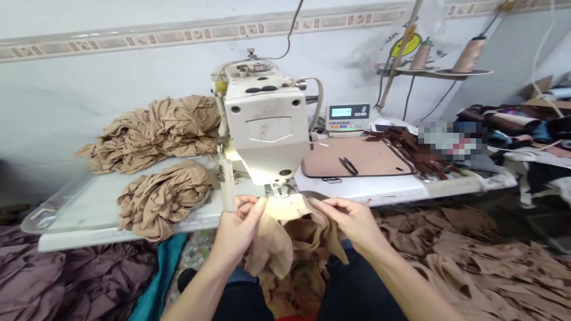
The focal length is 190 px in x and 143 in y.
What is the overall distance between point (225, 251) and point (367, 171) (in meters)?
0.44

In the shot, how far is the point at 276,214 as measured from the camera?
0.34 metres

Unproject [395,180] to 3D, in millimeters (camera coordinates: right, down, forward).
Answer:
(293, 68, 552)

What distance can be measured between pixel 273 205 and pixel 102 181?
0.61 m

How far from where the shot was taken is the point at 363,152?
0.64 meters

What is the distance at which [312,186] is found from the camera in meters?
0.56

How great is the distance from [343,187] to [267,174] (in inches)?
13.34

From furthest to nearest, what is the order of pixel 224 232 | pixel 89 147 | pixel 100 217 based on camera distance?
pixel 89 147 → pixel 100 217 → pixel 224 232

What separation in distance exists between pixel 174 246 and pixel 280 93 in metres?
1.37

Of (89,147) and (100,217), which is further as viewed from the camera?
(89,147)

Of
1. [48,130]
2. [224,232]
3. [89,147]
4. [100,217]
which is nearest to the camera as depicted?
[224,232]

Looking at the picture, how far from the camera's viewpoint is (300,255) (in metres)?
0.50

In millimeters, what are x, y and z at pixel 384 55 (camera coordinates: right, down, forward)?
(375, -533, 695)

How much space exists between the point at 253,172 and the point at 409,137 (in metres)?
0.65

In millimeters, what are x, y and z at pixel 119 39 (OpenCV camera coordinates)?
(-550, -532, 521)

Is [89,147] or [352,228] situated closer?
[352,228]

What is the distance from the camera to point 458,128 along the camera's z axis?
668 mm

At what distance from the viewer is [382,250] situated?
320mm

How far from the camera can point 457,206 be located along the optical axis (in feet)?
3.79

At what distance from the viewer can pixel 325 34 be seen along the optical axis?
2.197ft

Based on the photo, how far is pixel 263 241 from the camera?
363 mm

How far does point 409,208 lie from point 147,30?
156.5cm
